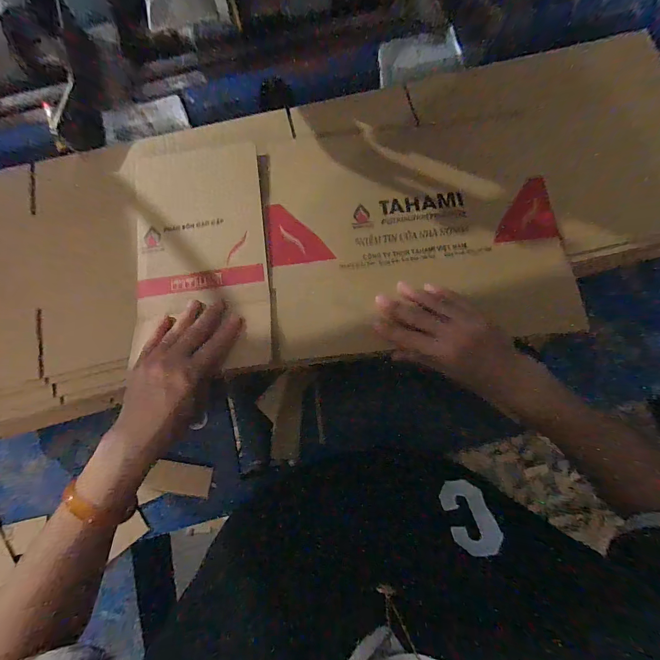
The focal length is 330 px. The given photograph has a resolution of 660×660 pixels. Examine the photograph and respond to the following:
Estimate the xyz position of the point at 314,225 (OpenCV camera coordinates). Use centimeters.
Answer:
(-1.8, -12.1, 37.9)

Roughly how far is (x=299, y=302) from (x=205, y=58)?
35.9cm

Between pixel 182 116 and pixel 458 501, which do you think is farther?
pixel 182 116

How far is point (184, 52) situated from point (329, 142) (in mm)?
240

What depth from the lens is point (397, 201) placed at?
0.380 meters

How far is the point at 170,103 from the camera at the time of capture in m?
0.434

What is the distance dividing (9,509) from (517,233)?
27.57 inches

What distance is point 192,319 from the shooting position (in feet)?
1.122

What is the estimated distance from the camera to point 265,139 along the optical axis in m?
0.390

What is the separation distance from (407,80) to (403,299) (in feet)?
1.055

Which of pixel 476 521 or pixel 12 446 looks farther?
pixel 12 446

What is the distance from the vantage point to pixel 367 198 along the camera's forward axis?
1.249 ft

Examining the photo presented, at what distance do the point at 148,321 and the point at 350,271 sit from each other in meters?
0.228

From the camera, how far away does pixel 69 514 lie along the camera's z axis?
0.279 meters

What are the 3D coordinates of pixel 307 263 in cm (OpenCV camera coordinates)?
(-2.5, -7.5, 37.0)

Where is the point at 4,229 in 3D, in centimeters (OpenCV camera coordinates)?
(-38.5, -11.8, 38.7)

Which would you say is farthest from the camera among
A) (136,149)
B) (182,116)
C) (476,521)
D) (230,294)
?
(182,116)

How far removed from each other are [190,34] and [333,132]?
23.2cm

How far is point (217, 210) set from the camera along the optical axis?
0.382 meters

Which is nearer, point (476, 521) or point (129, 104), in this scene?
point (476, 521)

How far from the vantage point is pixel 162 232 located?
0.380 m

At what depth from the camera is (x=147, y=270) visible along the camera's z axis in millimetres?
378

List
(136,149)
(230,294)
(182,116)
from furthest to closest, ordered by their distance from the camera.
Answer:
(182,116)
(136,149)
(230,294)
